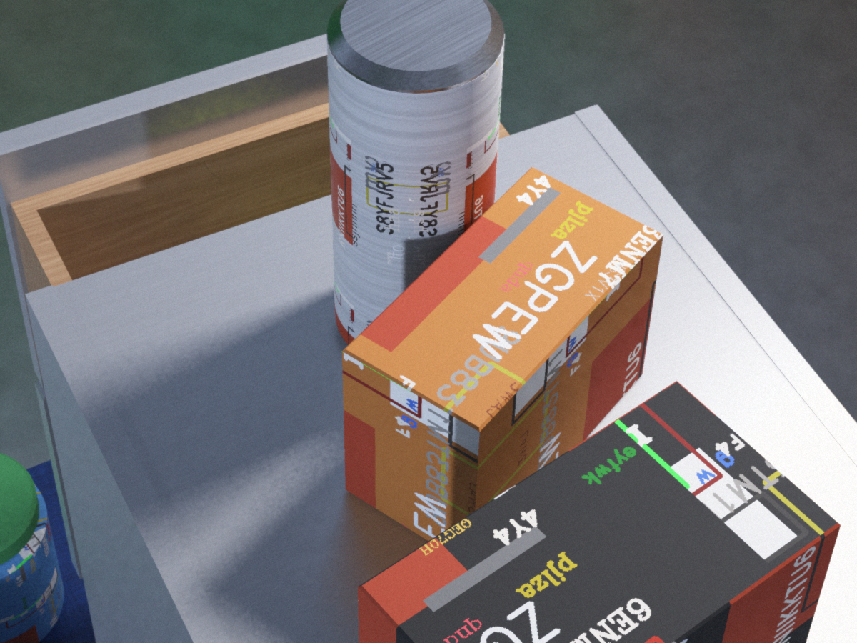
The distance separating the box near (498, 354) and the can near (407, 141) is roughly 2.7 in.
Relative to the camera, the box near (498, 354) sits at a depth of 22.8 in.
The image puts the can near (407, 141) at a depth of 22.9 in.
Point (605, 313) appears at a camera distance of 23.8 in.
